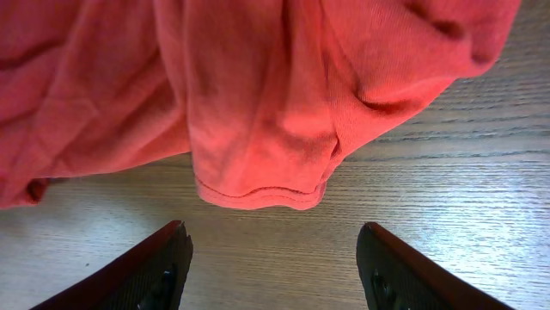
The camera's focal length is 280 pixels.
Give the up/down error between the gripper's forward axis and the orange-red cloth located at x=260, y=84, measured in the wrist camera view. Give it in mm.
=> 46 mm up.
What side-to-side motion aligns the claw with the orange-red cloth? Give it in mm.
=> 6 mm to the left.
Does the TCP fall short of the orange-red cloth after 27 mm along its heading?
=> Yes.
